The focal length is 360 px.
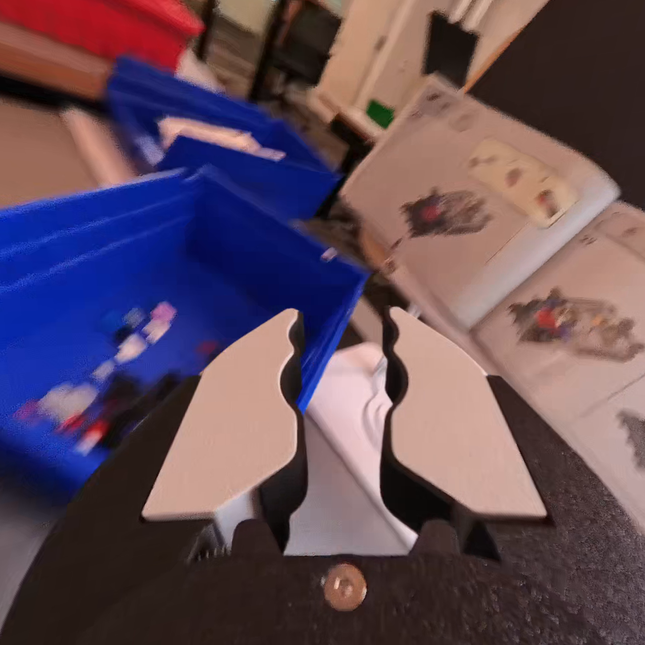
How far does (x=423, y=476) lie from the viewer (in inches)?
2.61

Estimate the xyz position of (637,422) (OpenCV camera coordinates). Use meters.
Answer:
(0.183, 0.058, 0.193)

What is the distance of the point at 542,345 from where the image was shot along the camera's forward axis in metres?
0.225

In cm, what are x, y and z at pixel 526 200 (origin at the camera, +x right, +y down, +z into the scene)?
(13.8, -8.2, 23.5)

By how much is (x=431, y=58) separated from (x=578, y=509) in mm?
2095

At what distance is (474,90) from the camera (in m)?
0.289

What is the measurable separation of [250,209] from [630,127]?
12.86 inches

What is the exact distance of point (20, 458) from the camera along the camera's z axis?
7.84 inches

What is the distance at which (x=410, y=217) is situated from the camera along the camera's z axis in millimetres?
295

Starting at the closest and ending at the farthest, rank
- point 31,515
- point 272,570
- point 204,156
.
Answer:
point 272,570
point 31,515
point 204,156

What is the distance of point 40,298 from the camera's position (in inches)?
10.97

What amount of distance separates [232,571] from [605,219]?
0.280 meters

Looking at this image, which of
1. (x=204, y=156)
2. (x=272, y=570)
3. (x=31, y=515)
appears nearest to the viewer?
(x=272, y=570)

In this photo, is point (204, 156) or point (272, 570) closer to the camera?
point (272, 570)

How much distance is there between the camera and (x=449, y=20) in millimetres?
1503

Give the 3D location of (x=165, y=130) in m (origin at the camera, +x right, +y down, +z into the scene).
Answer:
(-0.210, -0.261, 0.514)

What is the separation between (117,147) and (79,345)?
37.9 centimetres

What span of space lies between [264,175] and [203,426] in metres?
0.520

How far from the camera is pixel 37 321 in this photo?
0.287 m

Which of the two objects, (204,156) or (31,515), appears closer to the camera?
(31,515)

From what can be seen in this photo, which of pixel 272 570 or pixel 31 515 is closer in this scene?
pixel 272 570

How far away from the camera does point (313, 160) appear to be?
66.5 centimetres

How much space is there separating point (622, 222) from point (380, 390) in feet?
0.895
